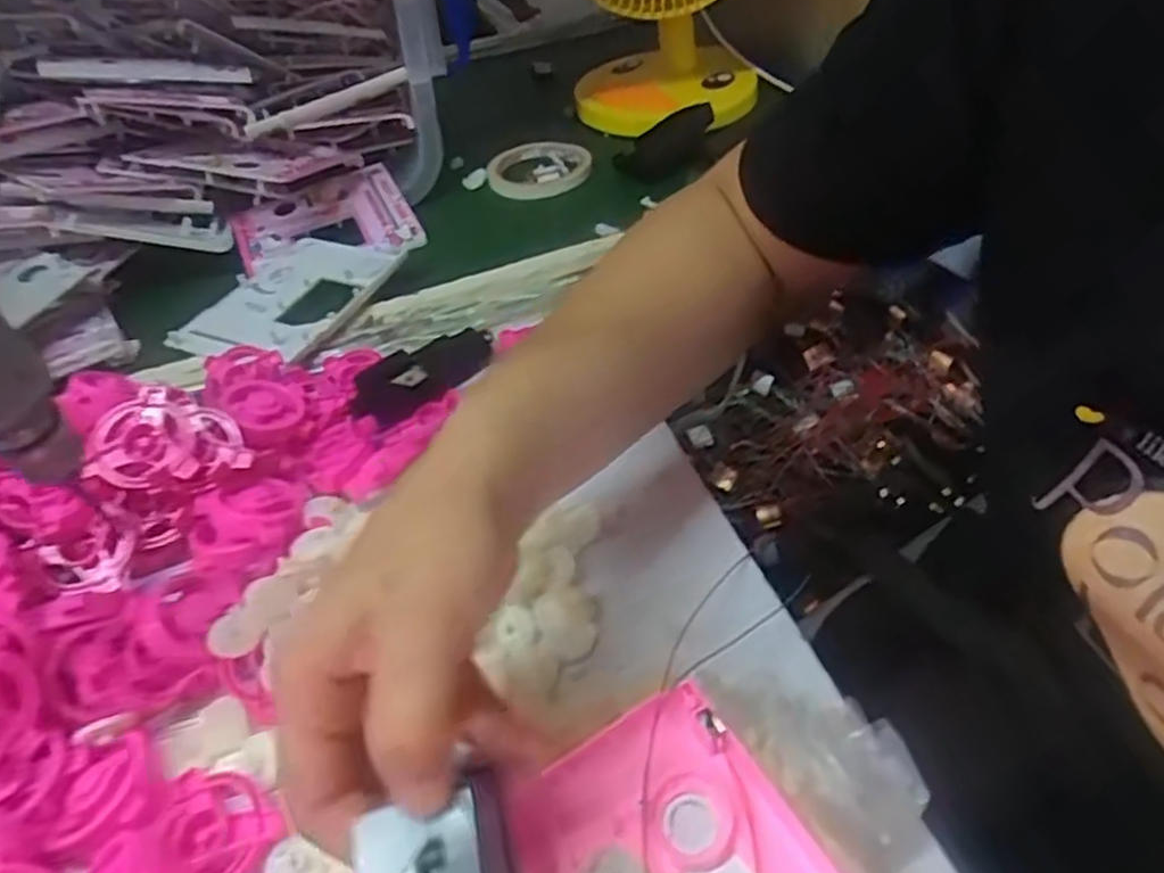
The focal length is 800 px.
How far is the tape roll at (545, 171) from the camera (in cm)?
77.1
